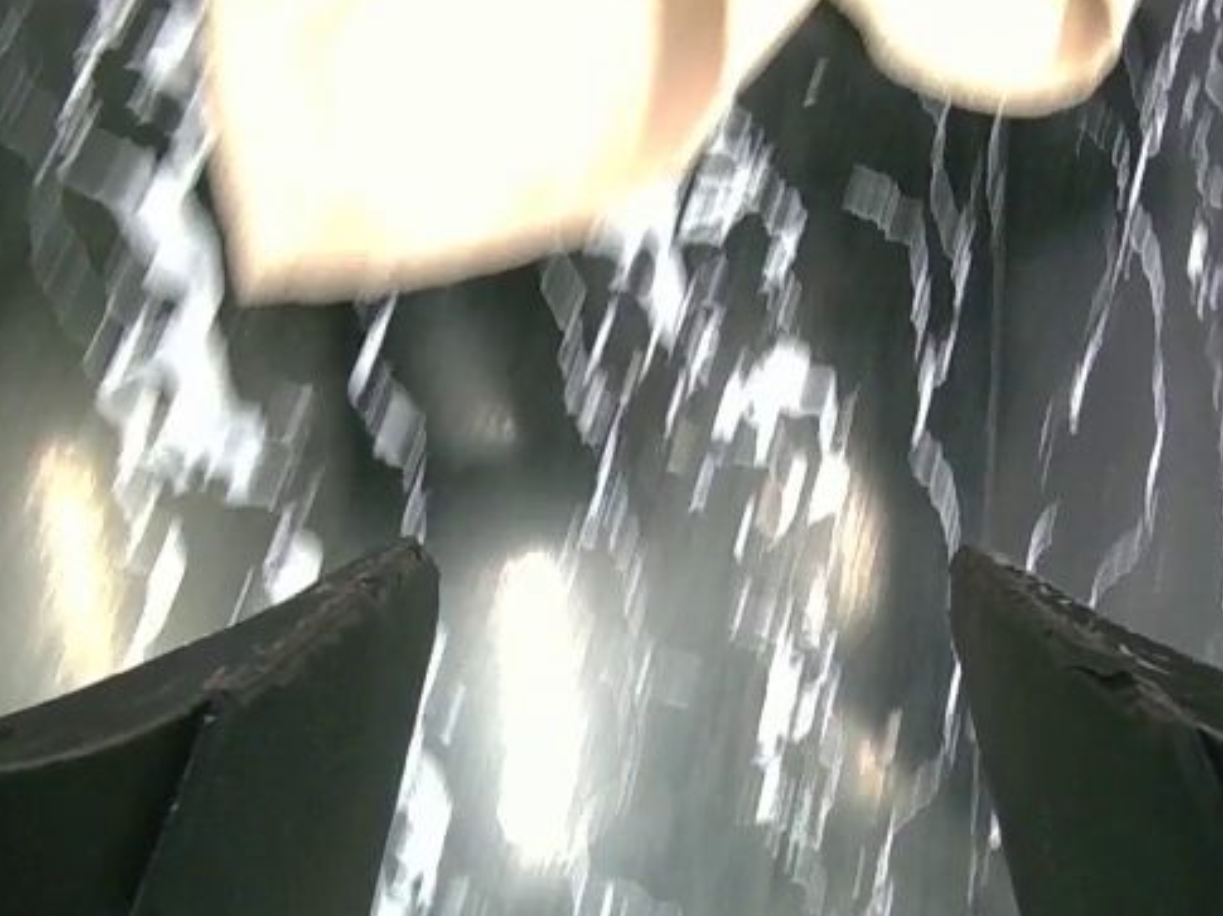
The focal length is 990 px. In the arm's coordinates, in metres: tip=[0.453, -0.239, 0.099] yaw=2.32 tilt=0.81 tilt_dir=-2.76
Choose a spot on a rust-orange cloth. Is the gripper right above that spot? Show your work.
Rust-orange cloth: pixel (482, 29)
Where the gripper would land: (574, 482)
Offset right in the picture ≈ -0.020 m
Offset up in the picture ≈ 0.095 m
Picture right, in the arm's axes = (cos(yaw), sin(yaw)) = (cos(2.32), sin(2.32)) = (-0.681, 0.732)
Picture up, in the arm's axes = (-sin(yaw), cos(yaw)) = (-0.732, -0.681)
Move = offset right × picture right + offset up × picture up = -0.020 × (-0.681, 0.732) + 0.095 × (-0.732, -0.681) = (-0.056, -0.079) m
Goal = tip + move = (0.453, -0.239) + (-0.056, -0.079) = (0.397, -0.318) m
Distance to move = √((-0.056)² + (-0.079)²) = 0.097 m
Lined up (within 0.02 m)? 0.097 ≥ 0.02, so no
